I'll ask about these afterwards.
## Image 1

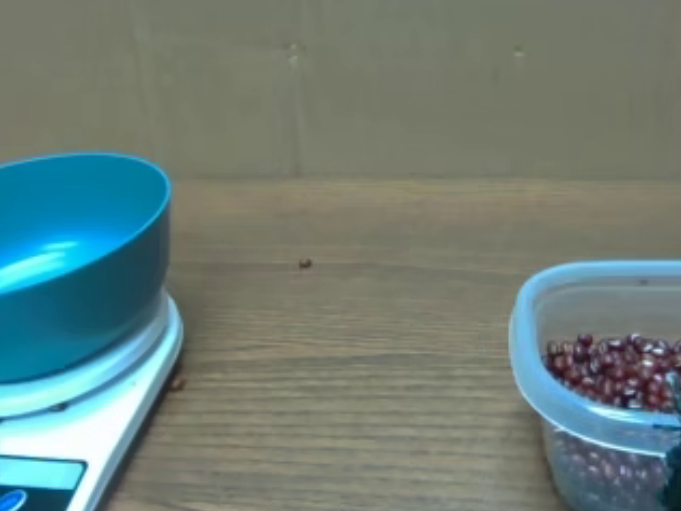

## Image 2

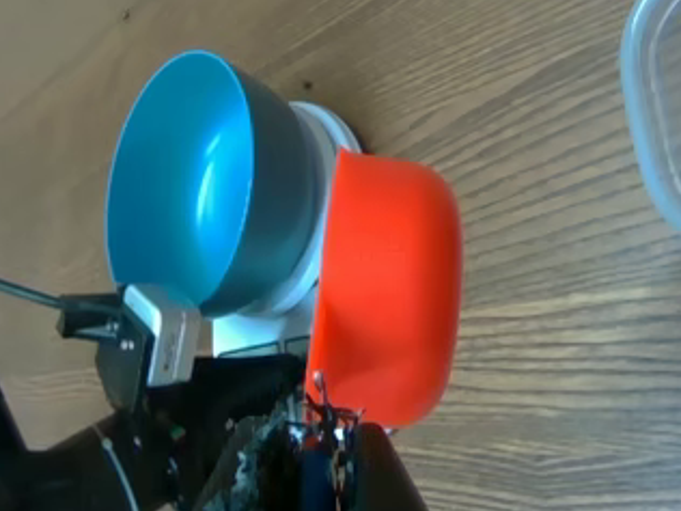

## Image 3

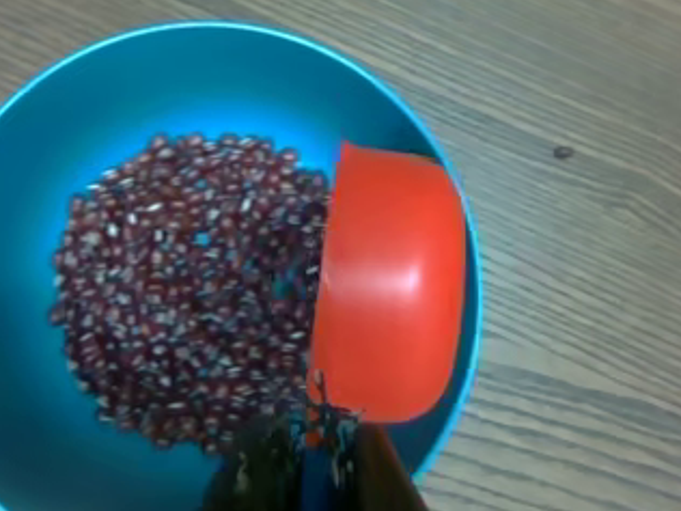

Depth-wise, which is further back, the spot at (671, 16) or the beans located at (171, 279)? the spot at (671, 16)
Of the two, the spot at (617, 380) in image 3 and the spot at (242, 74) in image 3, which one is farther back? the spot at (617, 380) in image 3
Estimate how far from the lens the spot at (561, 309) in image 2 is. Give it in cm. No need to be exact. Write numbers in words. thirty-four centimetres
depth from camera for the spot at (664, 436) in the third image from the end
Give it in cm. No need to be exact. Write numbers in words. twenty-five centimetres
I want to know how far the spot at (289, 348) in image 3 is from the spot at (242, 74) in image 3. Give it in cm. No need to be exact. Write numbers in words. ten centimetres
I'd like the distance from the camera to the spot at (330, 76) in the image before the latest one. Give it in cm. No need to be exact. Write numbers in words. forty-seven centimetres
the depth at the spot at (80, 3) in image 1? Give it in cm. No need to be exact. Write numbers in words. sixty centimetres
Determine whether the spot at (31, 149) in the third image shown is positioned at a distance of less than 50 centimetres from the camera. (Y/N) Y
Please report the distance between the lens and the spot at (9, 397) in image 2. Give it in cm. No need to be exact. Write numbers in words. eighty-three centimetres
